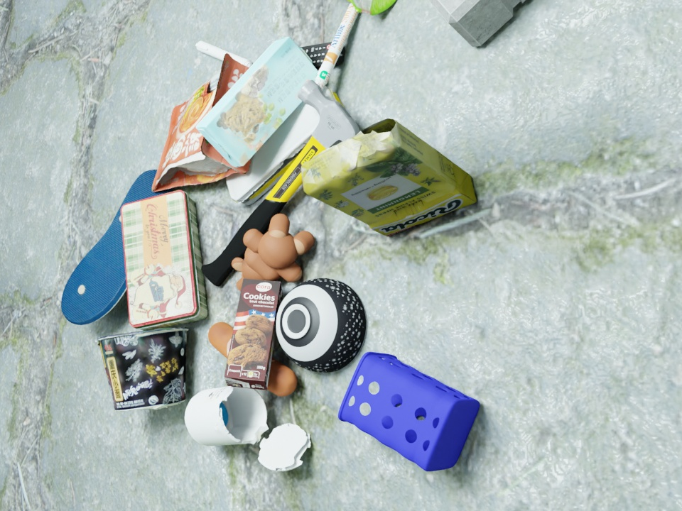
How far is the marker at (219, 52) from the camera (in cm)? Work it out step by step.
Edge pixels: (195, 44), (250, 66)
True span across the view ≈ 9.4 cm
Span in the image = √((250 − 195)² + (66 − 44)²) = 59 px
Focal length ≈ 650 px
Depth = focal length × true span ÷ span in the image = 650 × 9.4 ÷ 59 = 103.6 cm
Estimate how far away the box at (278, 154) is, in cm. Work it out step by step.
Edge pixels: (318, 112), (232, 199)
True span across the view ≈ 17.1 cm
Span in the image = √((318 − 232)² + (199 − 112)²) = 122 px
Depth = focal length × true span ÷ span in the image = 650 × 17.1 ÷ 122 = 91.1 cm
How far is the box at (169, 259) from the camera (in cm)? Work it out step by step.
Edge pixels: (154, 196), (169, 326)
True span across the view ≈ 20.1 cm
Span in the image = √((169 − 154)² + (326 − 196)²) = 131 px
Depth = focal length × true span ÷ span in the image = 650 × 20.1 ÷ 131 = 99.7 cm
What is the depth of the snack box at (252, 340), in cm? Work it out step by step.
Edge pixels: (259, 280), (245, 388)
True span across the view ≈ 14.2 cm
Span in the image = √((259 − 245)² + (388 − 280)²) = 109 px
Depth = focal length × true span ÷ span in the image = 650 × 14.2 ÷ 109 = 84.7 cm
